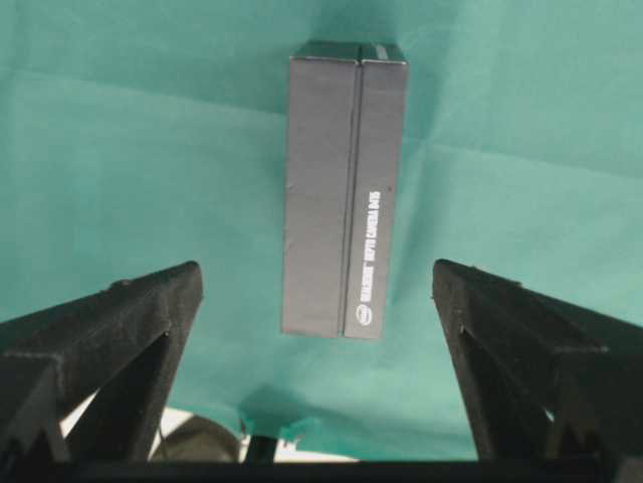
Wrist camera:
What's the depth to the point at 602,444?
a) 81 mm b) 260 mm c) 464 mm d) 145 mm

a)

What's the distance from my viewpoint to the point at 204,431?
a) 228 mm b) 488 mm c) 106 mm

b)

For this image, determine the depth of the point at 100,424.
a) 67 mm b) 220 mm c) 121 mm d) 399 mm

c)

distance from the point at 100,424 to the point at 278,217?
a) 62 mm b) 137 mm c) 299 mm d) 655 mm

c)

